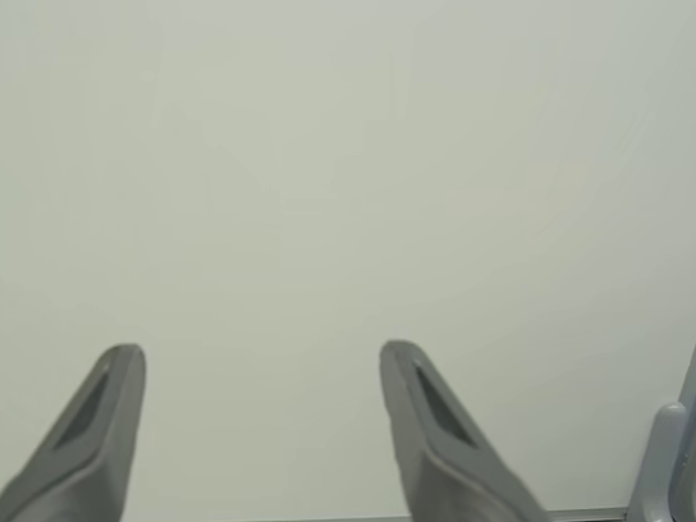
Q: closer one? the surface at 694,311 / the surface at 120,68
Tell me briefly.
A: Going with the surface at 120,68.
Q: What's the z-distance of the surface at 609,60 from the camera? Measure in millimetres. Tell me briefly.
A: Around 685mm.
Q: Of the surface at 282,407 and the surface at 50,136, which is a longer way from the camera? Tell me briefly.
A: The surface at 282,407.
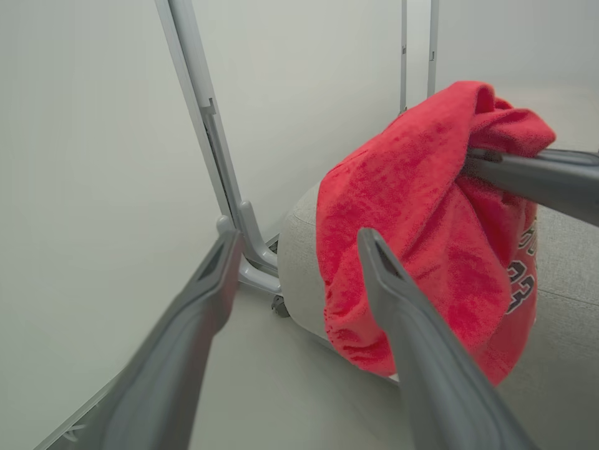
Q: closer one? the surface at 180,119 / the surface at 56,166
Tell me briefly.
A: Going with the surface at 56,166.
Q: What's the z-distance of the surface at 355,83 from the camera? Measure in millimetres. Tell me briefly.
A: Around 1099mm.
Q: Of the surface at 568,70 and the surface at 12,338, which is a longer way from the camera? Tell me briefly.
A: The surface at 568,70.
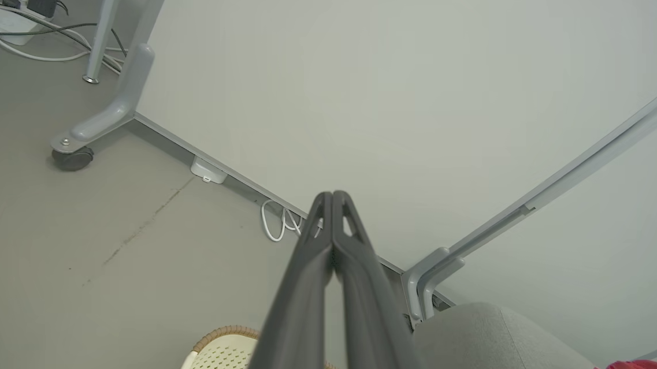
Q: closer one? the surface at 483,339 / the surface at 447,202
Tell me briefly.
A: Going with the surface at 483,339.
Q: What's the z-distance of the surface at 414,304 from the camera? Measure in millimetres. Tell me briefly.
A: Around 868mm.
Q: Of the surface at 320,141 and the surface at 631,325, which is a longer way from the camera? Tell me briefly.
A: The surface at 631,325.
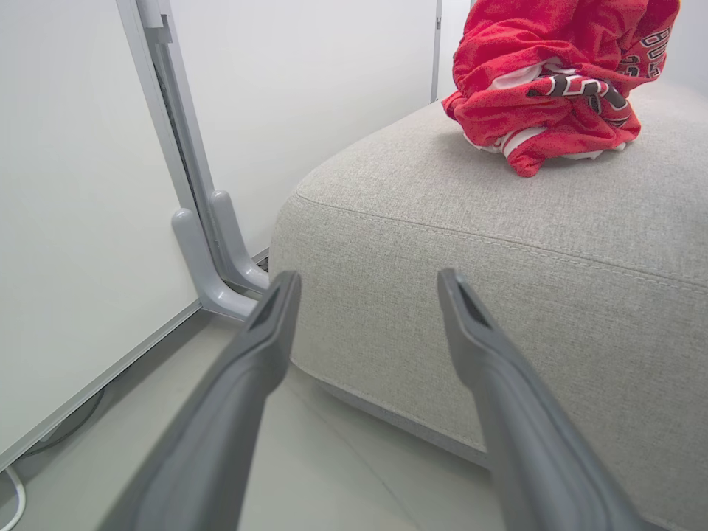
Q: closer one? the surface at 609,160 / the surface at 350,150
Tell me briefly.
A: Going with the surface at 609,160.
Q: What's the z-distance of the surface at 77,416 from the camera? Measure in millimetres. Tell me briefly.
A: Around 551mm.
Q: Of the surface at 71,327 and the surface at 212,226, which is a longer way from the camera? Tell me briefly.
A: The surface at 212,226.
